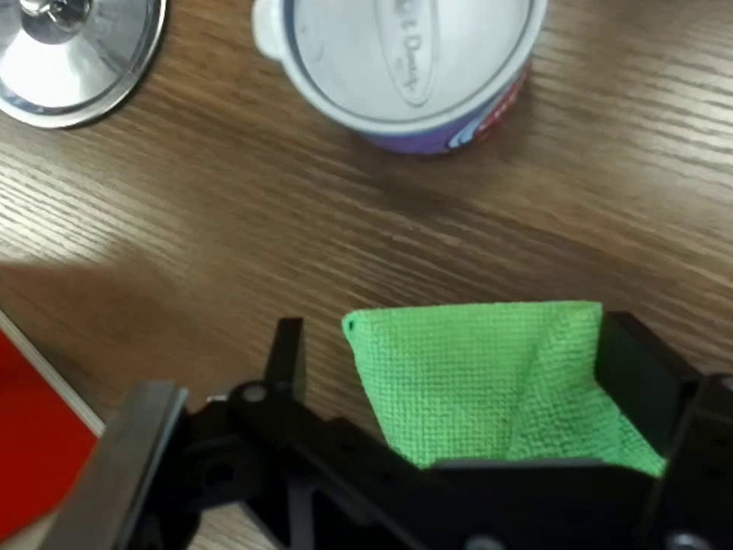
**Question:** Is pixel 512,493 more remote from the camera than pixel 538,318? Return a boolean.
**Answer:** false

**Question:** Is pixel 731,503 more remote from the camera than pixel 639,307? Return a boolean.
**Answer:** false

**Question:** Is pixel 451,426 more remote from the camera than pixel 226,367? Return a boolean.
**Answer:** false

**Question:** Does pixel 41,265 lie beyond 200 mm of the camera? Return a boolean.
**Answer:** true

